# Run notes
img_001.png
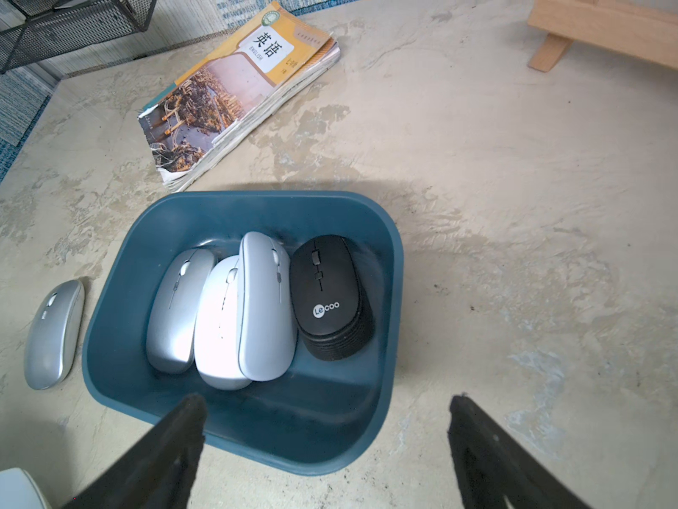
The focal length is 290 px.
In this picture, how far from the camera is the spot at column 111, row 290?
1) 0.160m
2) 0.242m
2
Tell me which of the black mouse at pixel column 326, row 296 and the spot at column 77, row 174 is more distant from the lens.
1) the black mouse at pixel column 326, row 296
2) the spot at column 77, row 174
2
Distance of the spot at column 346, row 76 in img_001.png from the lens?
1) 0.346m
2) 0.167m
1
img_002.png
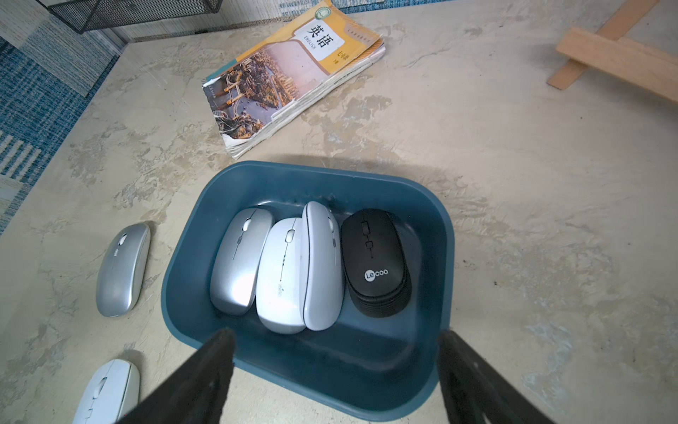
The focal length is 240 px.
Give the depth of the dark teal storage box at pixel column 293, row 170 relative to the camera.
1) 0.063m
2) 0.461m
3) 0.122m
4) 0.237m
4
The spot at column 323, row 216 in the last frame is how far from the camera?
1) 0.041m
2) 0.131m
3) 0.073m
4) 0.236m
4
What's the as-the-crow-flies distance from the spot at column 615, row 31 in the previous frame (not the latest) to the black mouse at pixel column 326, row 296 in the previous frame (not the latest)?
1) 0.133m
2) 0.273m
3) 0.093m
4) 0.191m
2
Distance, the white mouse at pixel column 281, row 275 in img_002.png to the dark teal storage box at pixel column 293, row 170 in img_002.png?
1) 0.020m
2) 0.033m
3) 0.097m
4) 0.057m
3
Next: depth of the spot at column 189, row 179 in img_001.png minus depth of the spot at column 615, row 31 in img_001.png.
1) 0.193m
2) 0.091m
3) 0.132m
3
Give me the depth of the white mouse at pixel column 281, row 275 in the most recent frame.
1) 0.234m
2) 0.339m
1
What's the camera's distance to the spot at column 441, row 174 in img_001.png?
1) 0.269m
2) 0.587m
1
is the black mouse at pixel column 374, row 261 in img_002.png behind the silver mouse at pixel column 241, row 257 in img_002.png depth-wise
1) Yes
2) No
2
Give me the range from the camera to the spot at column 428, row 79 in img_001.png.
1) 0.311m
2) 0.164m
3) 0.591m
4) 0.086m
1
